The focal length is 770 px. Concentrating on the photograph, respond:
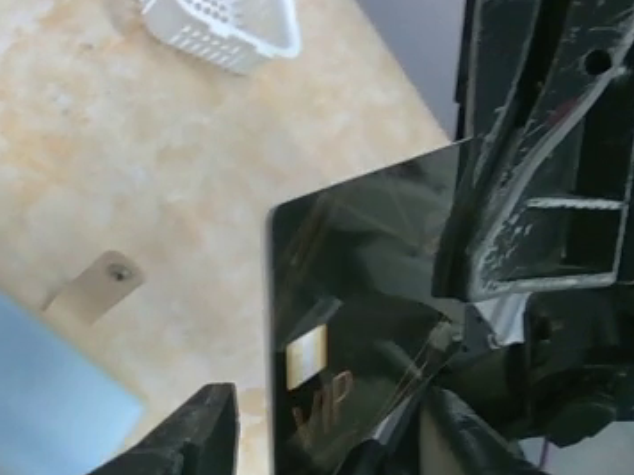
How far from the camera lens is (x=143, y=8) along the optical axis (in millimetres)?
472

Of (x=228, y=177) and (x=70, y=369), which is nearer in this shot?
(x=70, y=369)

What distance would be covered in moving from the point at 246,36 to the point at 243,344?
18.6cm

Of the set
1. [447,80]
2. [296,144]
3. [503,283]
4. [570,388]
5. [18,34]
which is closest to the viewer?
[503,283]

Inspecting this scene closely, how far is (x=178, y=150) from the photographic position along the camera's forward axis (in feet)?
1.485

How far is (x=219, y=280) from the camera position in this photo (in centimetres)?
43.2

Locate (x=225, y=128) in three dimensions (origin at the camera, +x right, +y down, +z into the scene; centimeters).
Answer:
(-5.7, -6.7, 49.0)

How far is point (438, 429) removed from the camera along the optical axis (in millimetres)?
116

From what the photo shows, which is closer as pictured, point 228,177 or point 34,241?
point 34,241

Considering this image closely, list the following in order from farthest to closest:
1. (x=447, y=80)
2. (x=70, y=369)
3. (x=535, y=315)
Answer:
(x=447, y=80) > (x=535, y=315) > (x=70, y=369)

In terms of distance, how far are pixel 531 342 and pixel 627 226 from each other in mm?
241

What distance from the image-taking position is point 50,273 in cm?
35.6

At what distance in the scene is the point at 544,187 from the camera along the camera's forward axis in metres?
0.214

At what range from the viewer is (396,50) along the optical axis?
733 mm

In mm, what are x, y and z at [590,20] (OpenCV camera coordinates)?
(76, -60, 220)

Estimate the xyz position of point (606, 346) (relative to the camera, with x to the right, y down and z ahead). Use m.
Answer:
(0.160, 0.060, 0.420)

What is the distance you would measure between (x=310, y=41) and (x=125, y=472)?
541 millimetres

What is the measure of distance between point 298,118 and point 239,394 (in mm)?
224

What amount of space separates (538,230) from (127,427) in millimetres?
207

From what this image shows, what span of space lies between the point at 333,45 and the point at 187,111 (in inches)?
7.87

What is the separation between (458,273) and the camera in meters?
0.181

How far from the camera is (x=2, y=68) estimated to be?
0.387 meters
